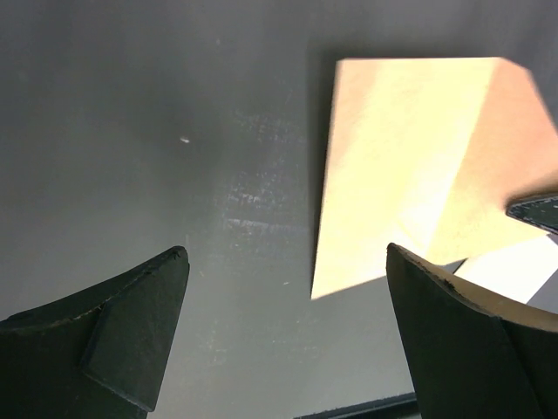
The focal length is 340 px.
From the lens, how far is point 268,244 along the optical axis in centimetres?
21.7

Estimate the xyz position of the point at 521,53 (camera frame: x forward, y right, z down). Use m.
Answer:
(0.244, 0.173, -0.113)

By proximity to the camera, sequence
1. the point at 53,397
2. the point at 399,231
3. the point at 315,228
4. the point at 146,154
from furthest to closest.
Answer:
1. the point at 399,231
2. the point at 315,228
3. the point at 146,154
4. the point at 53,397

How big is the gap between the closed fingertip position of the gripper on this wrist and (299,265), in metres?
0.088

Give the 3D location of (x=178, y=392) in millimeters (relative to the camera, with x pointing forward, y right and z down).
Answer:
(235, -73, 127)

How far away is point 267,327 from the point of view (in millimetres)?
246

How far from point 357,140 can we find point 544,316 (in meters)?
0.151

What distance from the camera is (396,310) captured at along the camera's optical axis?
136 millimetres

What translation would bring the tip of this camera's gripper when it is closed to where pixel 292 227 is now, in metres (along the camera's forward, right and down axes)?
(0.070, 0.005, -0.008)

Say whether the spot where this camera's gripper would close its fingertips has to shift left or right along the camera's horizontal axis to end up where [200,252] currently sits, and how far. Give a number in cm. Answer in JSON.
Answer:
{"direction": "left", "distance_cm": 5.0}

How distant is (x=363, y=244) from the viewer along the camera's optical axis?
24.9 cm

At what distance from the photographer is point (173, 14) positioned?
0.484 ft

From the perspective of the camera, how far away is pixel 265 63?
0.172 m

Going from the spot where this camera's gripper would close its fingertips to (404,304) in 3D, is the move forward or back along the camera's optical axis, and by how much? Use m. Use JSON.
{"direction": "back", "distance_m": 0.024}

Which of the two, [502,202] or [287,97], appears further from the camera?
[502,202]

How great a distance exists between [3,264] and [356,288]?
22.2 cm

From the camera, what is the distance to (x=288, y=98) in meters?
0.184

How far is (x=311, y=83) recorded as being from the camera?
0.187 metres

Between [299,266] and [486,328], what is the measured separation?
16.6cm

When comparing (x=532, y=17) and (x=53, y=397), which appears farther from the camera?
(x=532, y=17)

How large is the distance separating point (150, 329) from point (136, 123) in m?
0.097

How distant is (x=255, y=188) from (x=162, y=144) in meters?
0.056

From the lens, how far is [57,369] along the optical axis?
66 mm

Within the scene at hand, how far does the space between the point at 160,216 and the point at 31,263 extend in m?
0.064

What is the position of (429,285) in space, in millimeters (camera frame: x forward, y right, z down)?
(103, 44, 23)

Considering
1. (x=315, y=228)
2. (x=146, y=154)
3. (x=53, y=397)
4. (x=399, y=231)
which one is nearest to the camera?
(x=53, y=397)

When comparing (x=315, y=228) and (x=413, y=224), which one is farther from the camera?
(x=413, y=224)
